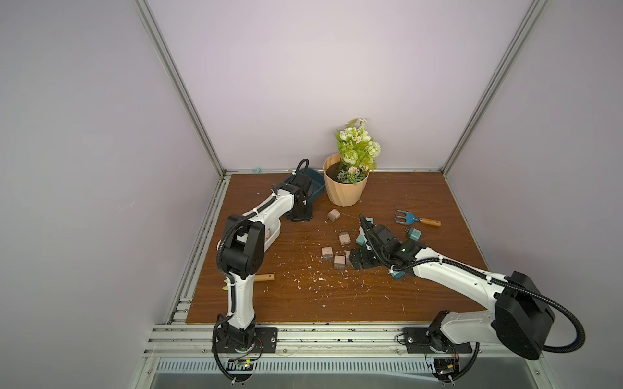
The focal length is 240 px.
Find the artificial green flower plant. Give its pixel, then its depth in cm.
(359, 152), 91.9 cm
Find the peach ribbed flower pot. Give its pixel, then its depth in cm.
(342, 194), 99.1 cm
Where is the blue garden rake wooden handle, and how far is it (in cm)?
(410, 218), 104.7 cm
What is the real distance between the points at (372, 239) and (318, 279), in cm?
32.4
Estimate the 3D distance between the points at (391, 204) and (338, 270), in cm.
41.2
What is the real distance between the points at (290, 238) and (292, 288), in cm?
21.2
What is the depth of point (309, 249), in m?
0.957
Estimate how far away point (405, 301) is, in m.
0.828
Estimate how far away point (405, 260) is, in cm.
58.0
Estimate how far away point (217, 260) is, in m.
0.477
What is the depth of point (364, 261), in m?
0.747
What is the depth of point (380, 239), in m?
0.645
